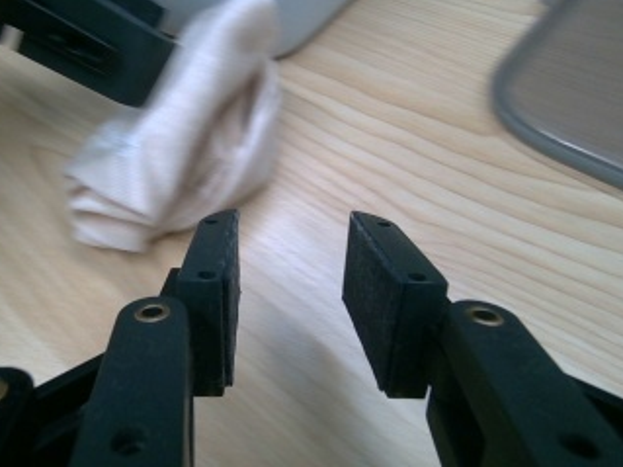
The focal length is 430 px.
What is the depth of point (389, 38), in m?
0.21
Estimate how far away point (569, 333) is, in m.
0.12
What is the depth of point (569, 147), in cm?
15.8
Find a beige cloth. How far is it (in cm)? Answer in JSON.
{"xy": [178, 159], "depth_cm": 13.0}
